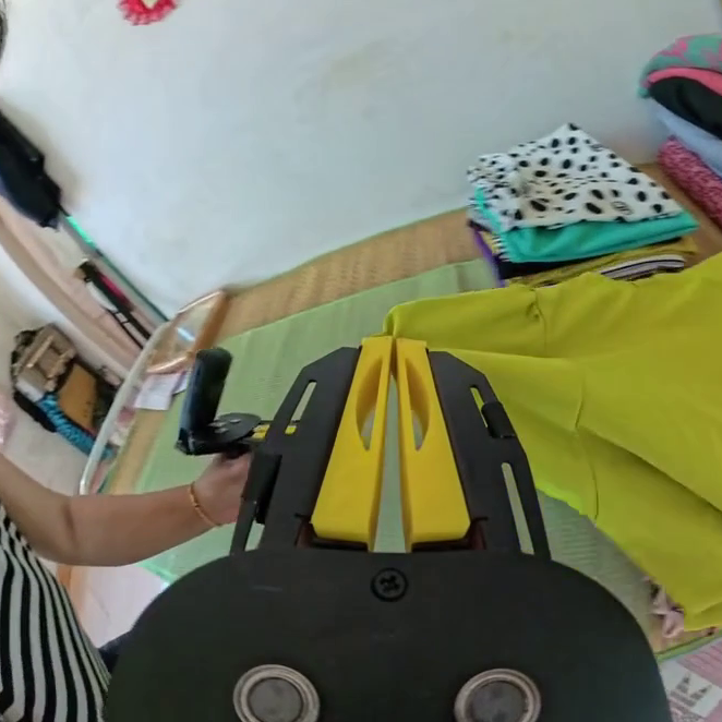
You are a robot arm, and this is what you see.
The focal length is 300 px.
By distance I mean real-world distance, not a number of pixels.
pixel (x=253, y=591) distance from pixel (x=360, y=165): 942 mm
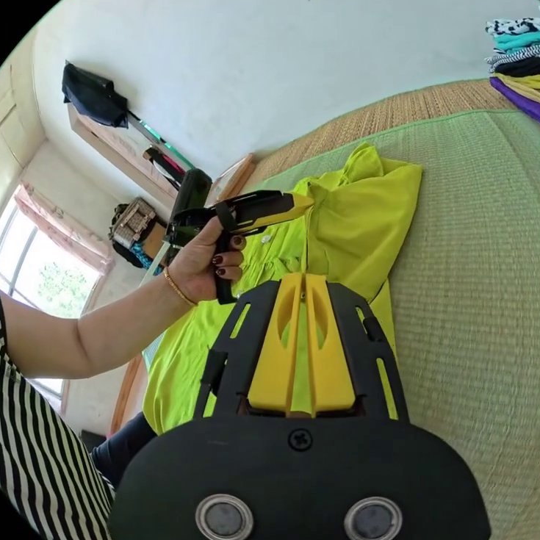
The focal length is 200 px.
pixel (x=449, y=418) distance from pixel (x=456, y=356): 52 mm
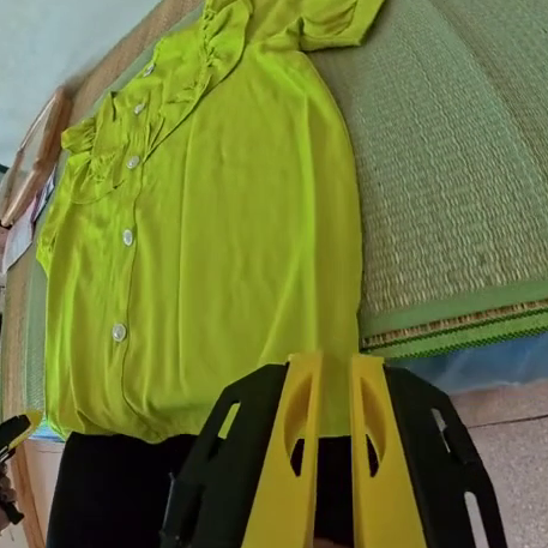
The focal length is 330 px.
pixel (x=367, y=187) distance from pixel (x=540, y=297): 154 mm
